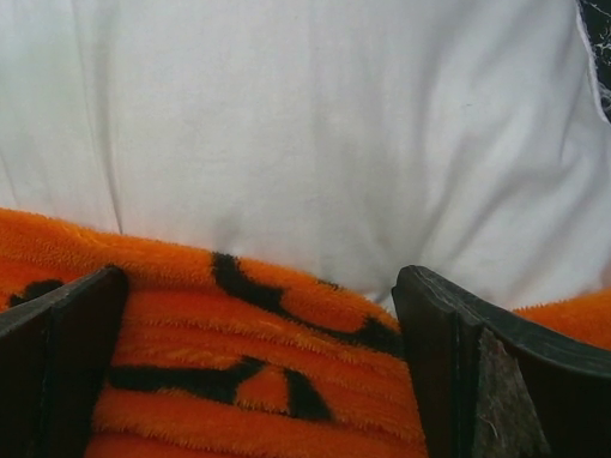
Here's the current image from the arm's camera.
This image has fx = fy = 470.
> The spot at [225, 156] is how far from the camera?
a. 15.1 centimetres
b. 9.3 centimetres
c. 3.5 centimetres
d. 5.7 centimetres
a
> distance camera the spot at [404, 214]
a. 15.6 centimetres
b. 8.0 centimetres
a
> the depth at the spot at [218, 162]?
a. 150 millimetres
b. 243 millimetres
a
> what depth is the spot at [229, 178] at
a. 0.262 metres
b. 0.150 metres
b
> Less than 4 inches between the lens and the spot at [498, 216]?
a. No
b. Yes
a
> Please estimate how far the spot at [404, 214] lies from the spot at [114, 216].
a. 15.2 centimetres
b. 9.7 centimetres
b
